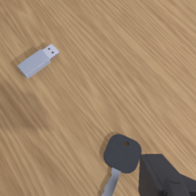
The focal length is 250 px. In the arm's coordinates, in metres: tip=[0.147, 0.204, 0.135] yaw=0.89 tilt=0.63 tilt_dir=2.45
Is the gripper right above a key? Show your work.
Key: pixel (119, 161)
Spot straight below the gripper: (70, 180)
Error right in the picture ≈ 0.037 m
Error up in the picture ≈ 0.013 m
Picture right, in the arm's axes = (cos(yaw), sin(yaw)) = (cos(0.89), sin(0.89)) = (0.629, 0.777)
Picture up, in the arm's axes = (-sin(yaw), cos(yaw)) = (-0.777, 0.629)
Move = error right × picture right + error up × picture up = 0.037 × (0.629, 0.777) + 0.013 × (-0.777, 0.629) = (0.013, 0.037) m
Target = tip + move = (0.147, 0.204) + (0.013, 0.037) = (0.160, 0.241) m
Length of the move = √(0.013² + 0.037²) = 0.039 m
Lined up (within 0.02 m)? 0.039 ≥ 0.02, so no
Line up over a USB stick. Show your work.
USB stick: pixel (37, 61)
Spot straight below the gripper: (70, 180)
Error right in the picture ≈ -0.032 m
Error up in the picture ≈ 0.100 m
Picture right, in the arm's axes = (cos(yaw), sin(yaw)) = (cos(0.89), sin(0.89)) = (0.629, 0.777)
Picture up, in the arm's axes = (-sin(yaw), cos(yaw)) = (-0.777, 0.629)
Move = error right × picture right + error up × picture up = -0.032 × (0.629, 0.777) + 0.100 × (-0.777, 0.629) = (-0.098, 0.038) m
Target = tip + move = (0.147, 0.204) + (-0.098, 0.038) = (0.049, 0.242) m
Length of the move = √((-0.098)² + 0.038²) = 0.105 m
Lined up already (within 0.02 m)? 0.105 ≥ 0.02, so no
